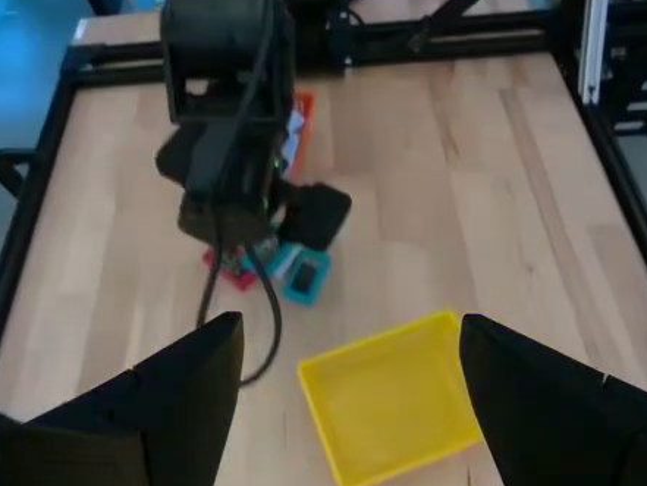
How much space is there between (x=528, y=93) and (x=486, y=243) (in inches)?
10.25

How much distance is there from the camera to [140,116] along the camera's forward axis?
0.679 meters

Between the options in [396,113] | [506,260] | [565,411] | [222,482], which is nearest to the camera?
[565,411]

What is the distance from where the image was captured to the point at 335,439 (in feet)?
1.452

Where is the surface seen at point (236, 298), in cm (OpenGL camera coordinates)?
(-9.6, -6.2, -52.3)

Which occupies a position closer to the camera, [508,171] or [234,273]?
[234,273]

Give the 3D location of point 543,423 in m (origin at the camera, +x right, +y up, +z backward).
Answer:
(0.035, -0.028, -0.075)

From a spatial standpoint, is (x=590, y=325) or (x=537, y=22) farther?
(x=537, y=22)

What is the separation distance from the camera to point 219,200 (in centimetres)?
30.5

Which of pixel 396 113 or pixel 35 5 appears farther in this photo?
pixel 35 5

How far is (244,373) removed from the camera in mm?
480

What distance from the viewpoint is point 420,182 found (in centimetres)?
59.6

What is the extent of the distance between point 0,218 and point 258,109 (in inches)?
68.91

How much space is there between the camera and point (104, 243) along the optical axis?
0.568m

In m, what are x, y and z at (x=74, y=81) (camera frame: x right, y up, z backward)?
(-0.378, 0.244, -0.704)

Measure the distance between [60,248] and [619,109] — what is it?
867 mm

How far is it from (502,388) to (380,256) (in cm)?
45.8

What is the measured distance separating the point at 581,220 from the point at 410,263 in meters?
0.209

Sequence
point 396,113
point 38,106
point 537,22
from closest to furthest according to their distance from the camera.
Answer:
1. point 396,113
2. point 537,22
3. point 38,106

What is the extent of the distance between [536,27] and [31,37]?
7.853ft

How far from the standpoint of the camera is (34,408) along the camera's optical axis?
0.467 m

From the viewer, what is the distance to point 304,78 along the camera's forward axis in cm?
70.4

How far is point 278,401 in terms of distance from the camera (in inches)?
18.26
